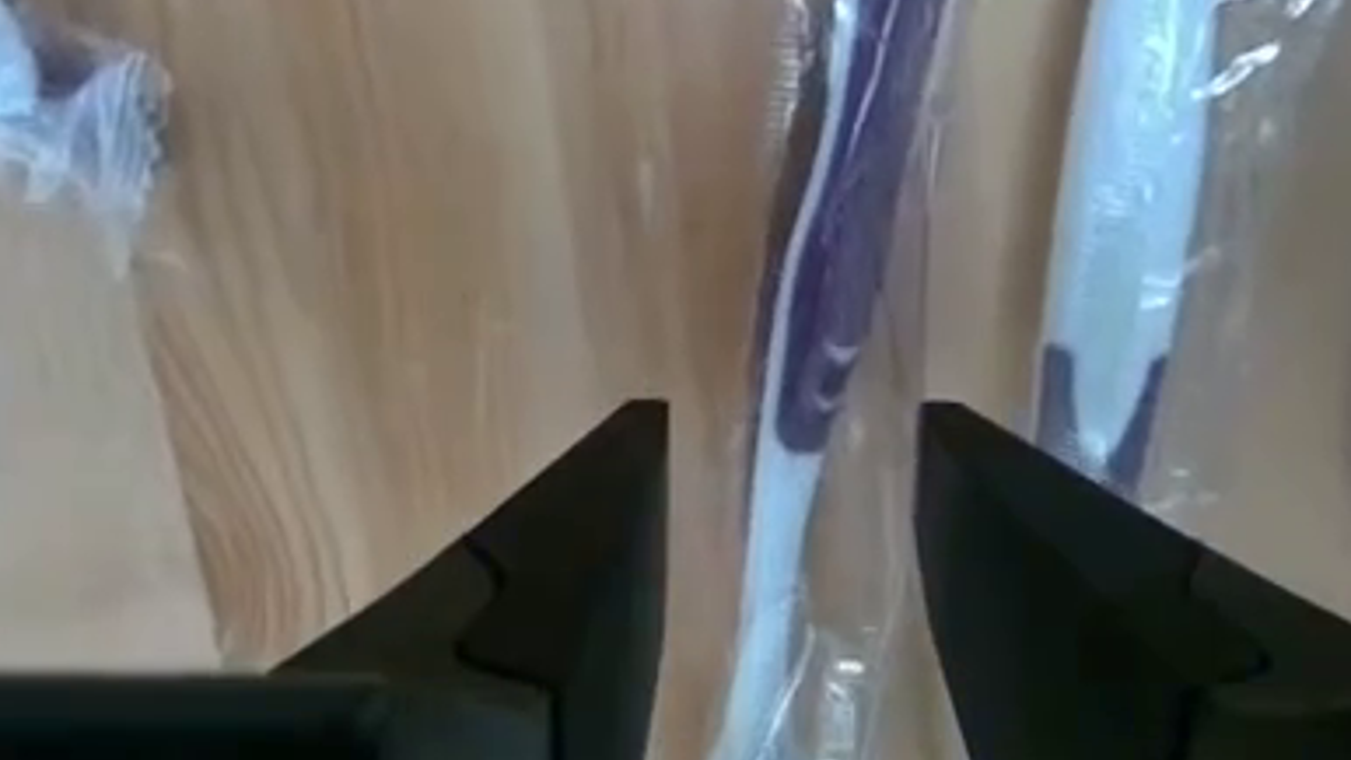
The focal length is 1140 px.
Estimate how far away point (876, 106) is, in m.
0.118
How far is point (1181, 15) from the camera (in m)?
0.116
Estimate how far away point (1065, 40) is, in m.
0.119
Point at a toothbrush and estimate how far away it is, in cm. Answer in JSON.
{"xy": [1132, 176], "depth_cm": 11.8}
